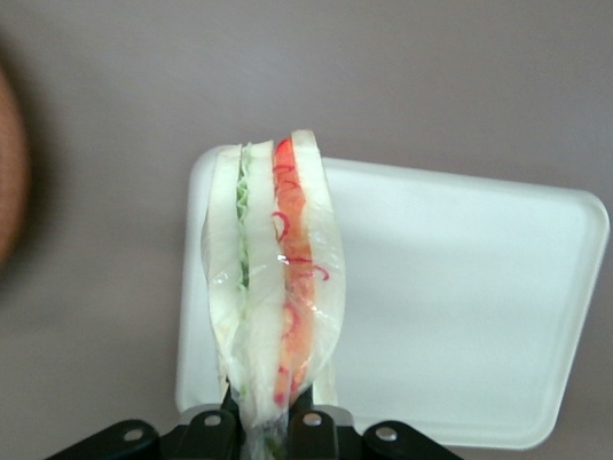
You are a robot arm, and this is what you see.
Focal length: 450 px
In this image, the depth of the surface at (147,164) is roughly 37.3 centimeters.
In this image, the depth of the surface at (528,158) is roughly 39.3 centimeters.
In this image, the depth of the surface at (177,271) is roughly 39.1 centimeters.
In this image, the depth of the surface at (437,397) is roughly 42.9 centimeters.
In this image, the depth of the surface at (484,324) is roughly 41.8 centimeters.
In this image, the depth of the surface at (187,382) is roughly 40.8 centimeters.
